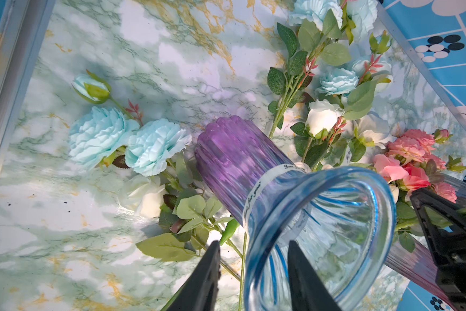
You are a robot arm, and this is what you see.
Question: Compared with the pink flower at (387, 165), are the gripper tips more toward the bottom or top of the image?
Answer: Bottom

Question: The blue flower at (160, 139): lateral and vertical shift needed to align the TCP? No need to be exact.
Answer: Left 10 cm and up 1 cm

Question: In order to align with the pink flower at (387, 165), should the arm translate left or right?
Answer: Right

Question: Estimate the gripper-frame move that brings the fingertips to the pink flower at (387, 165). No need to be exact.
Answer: Right 31 cm, down 13 cm and forward 28 cm

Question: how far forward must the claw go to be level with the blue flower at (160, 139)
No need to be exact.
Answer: 12 cm

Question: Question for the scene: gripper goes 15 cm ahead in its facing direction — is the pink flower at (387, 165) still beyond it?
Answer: Yes

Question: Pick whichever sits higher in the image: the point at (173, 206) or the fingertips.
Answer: The point at (173, 206)

